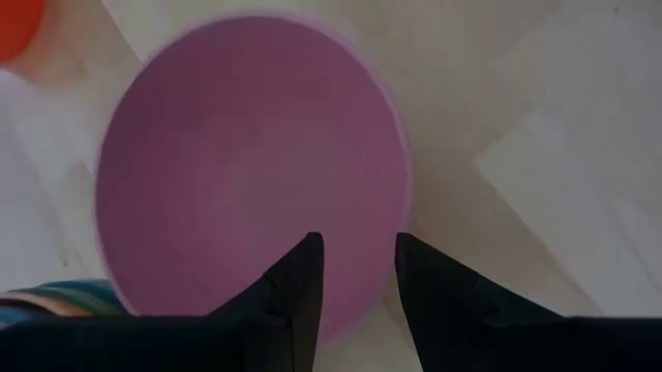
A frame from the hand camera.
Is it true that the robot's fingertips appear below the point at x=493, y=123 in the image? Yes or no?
Yes
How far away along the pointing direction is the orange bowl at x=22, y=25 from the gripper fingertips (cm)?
21.1
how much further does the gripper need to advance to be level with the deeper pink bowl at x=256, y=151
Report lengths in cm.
9.9
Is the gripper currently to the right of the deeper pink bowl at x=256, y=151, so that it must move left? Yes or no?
Yes
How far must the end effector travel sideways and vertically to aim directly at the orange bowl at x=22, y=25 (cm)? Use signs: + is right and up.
(-27.2, +9.0)
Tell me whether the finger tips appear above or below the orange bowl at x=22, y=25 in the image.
Below
